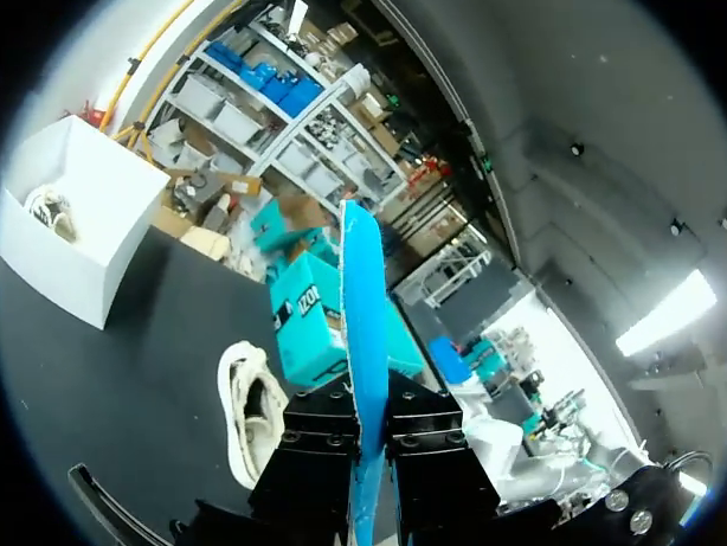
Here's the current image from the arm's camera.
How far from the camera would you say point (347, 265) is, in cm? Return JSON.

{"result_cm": 7.6}

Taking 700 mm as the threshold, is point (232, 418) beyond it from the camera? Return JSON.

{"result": false}

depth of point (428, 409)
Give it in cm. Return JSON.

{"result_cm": 7.5}

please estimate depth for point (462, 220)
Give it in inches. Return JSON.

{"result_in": 144.4}

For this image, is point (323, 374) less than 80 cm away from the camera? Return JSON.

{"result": true}

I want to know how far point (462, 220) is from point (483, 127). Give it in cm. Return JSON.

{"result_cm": 160.1}

